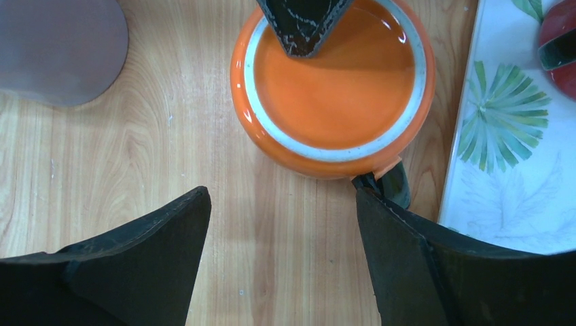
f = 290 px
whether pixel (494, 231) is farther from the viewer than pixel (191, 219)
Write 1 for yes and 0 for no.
1
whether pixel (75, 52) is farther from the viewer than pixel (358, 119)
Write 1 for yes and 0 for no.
1
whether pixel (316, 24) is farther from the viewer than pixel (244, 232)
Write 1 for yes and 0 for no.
0
